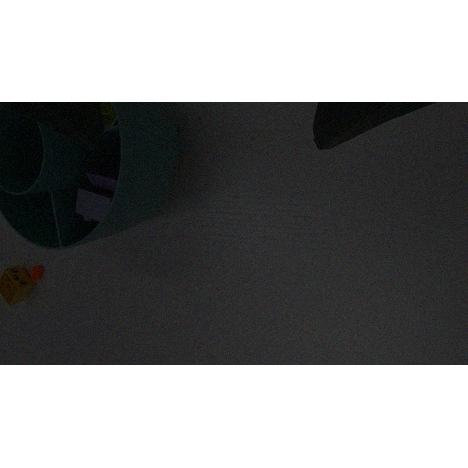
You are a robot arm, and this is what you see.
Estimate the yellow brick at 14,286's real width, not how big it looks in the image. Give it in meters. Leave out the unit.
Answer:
0.040
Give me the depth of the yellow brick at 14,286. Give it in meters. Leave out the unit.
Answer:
0.409
